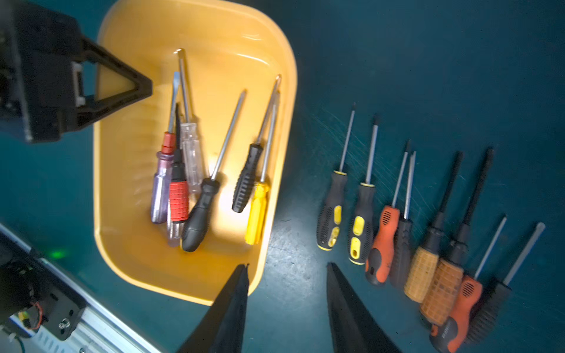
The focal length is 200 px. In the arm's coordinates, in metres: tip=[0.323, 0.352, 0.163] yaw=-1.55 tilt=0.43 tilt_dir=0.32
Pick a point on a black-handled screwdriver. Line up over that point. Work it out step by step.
Black-handled screwdriver: pixel (246, 180)
Spot straight below the gripper: (298, 208)
Error right in the picture ≈ -0.058 m
Error up in the picture ≈ 0.033 m
Picture right, in the arm's axes = (cos(yaw), sin(yaw)) = (cos(-1.55), sin(-1.55)) = (0.021, -1.000)
Picture up, in the arm's axes = (-sin(yaw), cos(yaw)) = (1.000, 0.021)
Move = error right × picture right + error up × picture up = -0.058 × (0.021, -1.000) + 0.033 × (1.000, 0.021) = (0.032, 0.059) m
Goal = tip + move = (0.323, 0.352) + (0.032, 0.059) = (0.355, 0.411) m
Length of the move = √(0.032² + 0.059²) = 0.067 m
Lined up already (within 0.02 m)? 0.067 ≥ 0.02, so no
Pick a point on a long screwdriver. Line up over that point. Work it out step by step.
Long screwdriver: pixel (448, 336)
Spot straight below the gripper: (298, 208)
Error right in the picture ≈ 0.163 m
Error up in the picture ≈ -0.118 m
Picture right, in the arm's axes = (cos(yaw), sin(yaw)) = (cos(-1.55), sin(-1.55)) = (0.021, -1.000)
Picture up, in the arm's axes = (-sin(yaw), cos(yaw)) = (1.000, 0.021)
Move = error right × picture right + error up × picture up = 0.163 × (0.021, -1.000) + (-0.118) × (1.000, 0.021) = (-0.115, -0.165) m
Goal = tip + move = (0.323, 0.352) + (-0.115, -0.165) = (0.208, 0.187) m
Length of the move = √((-0.115)² + (-0.165)²) = 0.201 m
Lined up already (within 0.02 m)? 0.201 ≥ 0.02, so no
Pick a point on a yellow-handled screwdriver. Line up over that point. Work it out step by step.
Yellow-handled screwdriver: pixel (257, 210)
Spot straight below the gripper: (298, 208)
Error right in the picture ≈ -0.044 m
Error up in the picture ≈ 0.003 m
Picture right, in the arm's axes = (cos(yaw), sin(yaw)) = (cos(-1.55), sin(-1.55)) = (0.021, -1.000)
Picture up, in the arm's axes = (-sin(yaw), cos(yaw)) = (1.000, 0.021)
Move = error right × picture right + error up × picture up = -0.044 × (0.021, -1.000) + 0.003 × (1.000, 0.021) = (0.002, 0.044) m
Goal = tip + move = (0.323, 0.352) + (0.002, 0.044) = (0.325, 0.396) m
Length of the move = √(0.002² + 0.044²) = 0.044 m
Lined up already (within 0.02 m)? 0.044 ≥ 0.02, so no
